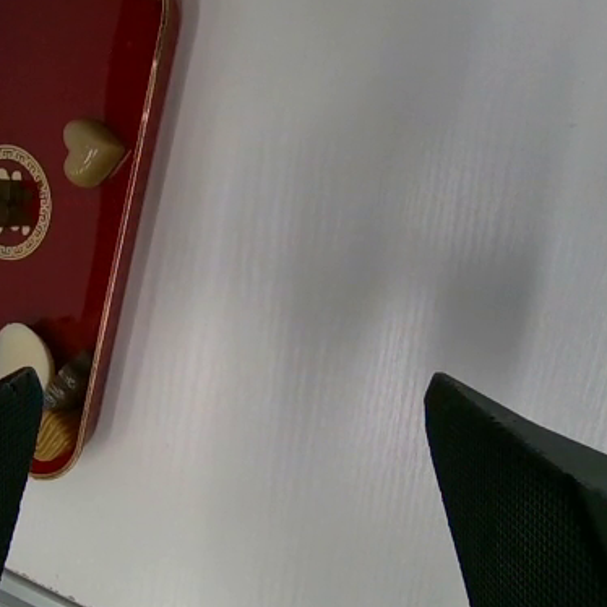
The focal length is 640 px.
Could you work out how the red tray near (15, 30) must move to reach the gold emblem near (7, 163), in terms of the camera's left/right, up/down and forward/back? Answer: 0.8 cm left, 6.0 cm down, 1.2 cm forward
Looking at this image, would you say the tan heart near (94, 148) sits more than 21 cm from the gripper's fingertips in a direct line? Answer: no
